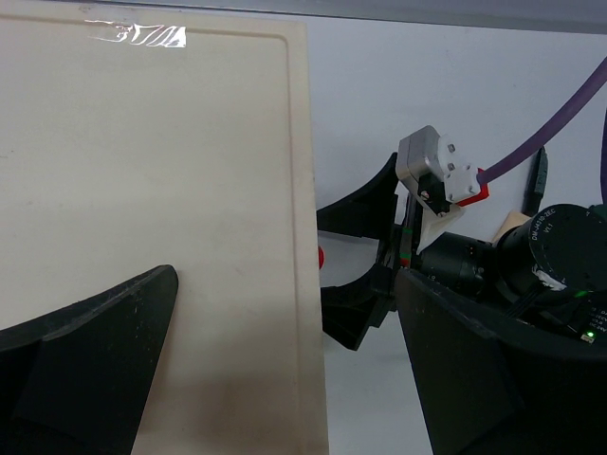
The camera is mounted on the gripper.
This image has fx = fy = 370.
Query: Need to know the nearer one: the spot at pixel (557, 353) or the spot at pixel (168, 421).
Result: Should be the spot at pixel (557, 353).
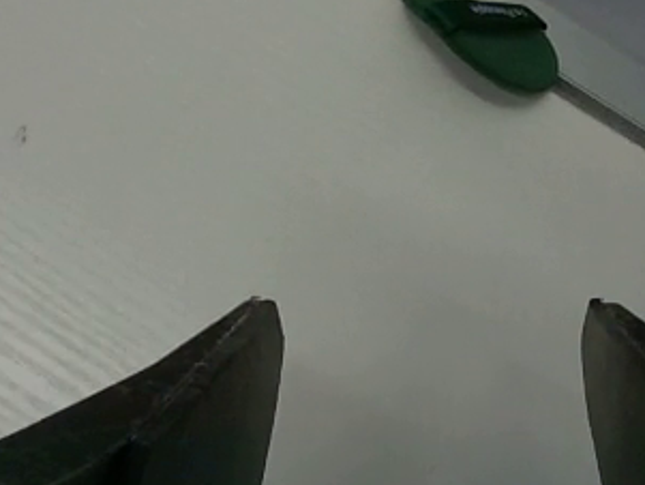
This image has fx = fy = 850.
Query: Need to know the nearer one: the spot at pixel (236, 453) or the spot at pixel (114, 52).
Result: Should be the spot at pixel (236, 453).
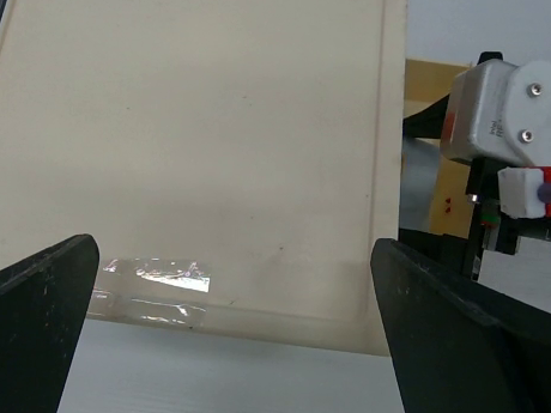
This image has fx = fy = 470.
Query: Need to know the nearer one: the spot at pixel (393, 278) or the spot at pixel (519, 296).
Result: Should be the spot at pixel (393, 278).
